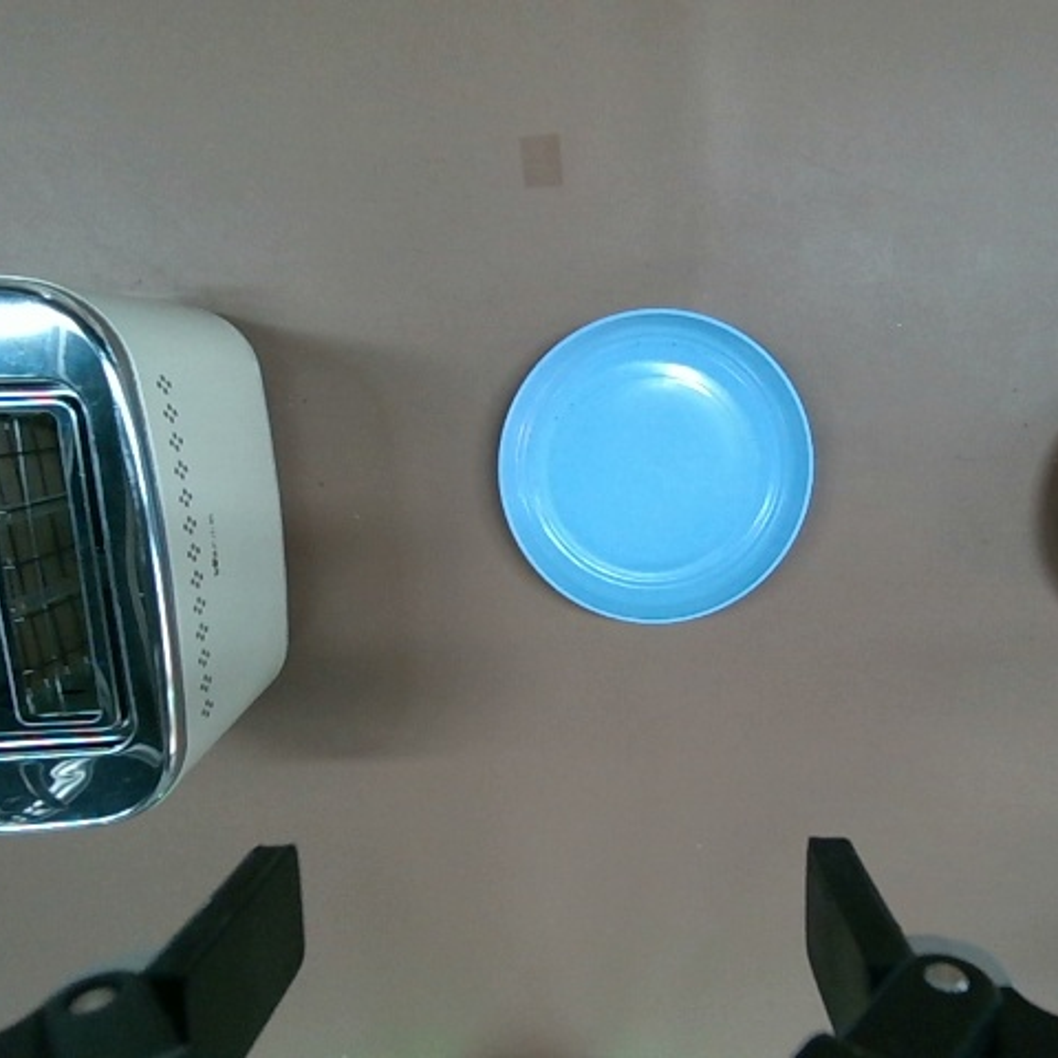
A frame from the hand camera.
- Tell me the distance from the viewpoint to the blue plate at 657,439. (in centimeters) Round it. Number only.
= 55
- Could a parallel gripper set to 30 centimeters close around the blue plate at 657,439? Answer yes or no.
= yes
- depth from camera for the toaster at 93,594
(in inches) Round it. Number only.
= 15
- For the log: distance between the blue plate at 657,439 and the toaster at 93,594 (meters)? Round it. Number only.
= 0.32
